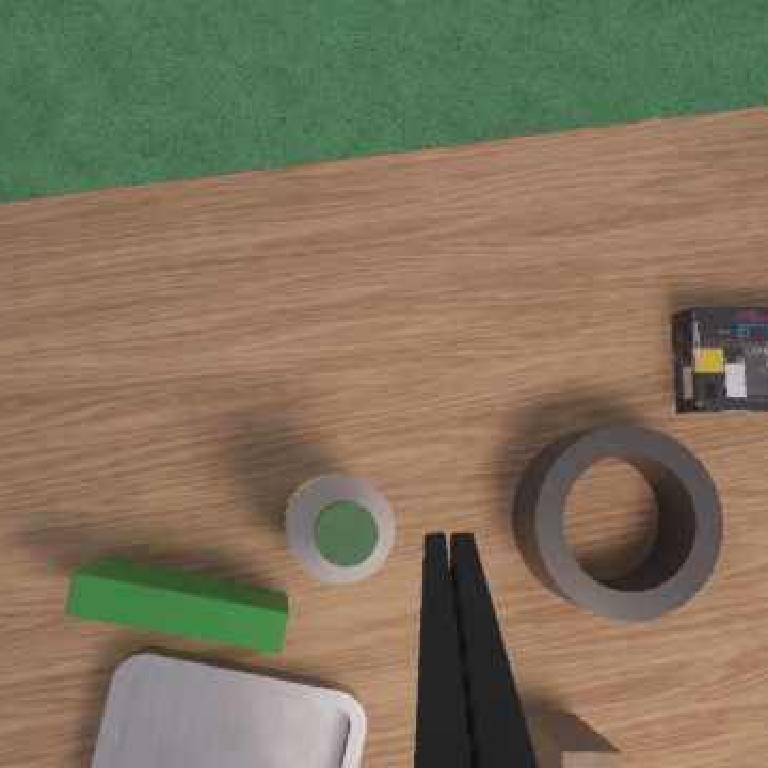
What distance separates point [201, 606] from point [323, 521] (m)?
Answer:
0.083
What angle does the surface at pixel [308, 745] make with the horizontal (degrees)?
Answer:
0
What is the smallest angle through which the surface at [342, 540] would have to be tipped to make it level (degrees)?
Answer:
0
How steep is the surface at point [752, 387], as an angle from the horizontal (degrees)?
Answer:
0
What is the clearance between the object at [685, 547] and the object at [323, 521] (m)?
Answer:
0.082
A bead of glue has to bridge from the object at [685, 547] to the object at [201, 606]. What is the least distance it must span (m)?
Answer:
0.139
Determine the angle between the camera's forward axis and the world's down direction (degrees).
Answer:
9
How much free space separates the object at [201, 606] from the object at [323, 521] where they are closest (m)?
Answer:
0.021
